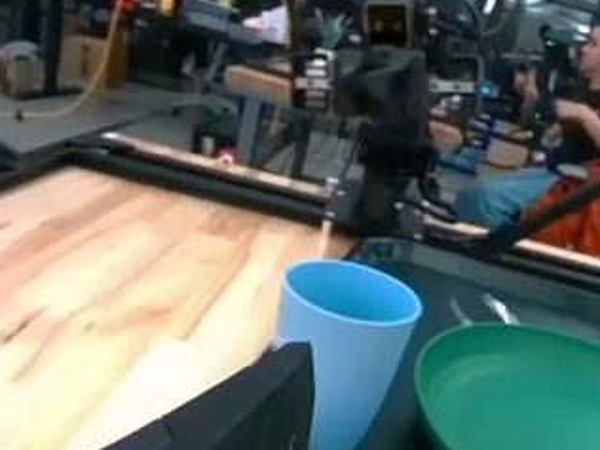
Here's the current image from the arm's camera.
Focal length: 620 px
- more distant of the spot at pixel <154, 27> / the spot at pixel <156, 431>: the spot at pixel <154, 27>
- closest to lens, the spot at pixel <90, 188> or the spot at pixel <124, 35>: the spot at pixel <90, 188>
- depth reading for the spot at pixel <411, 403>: 436 mm
